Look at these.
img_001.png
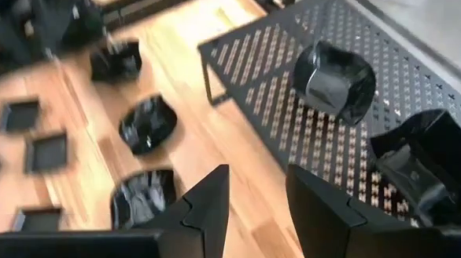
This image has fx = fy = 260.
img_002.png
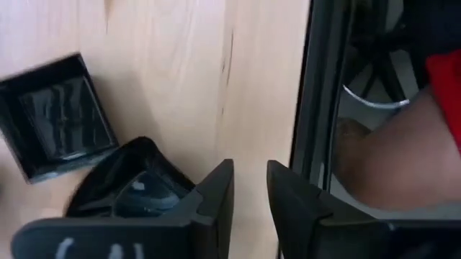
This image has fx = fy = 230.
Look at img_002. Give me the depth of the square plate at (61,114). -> 5.8 in
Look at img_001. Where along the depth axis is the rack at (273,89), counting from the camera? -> 11.2 in
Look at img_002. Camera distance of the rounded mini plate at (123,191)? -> 5.5 in
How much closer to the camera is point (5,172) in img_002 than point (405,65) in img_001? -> 5.4 in
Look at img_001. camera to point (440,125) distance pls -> 8.8 in
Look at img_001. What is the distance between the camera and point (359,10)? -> 13.2 in
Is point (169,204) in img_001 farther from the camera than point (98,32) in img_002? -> yes
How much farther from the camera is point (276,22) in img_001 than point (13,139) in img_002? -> 7.6 in
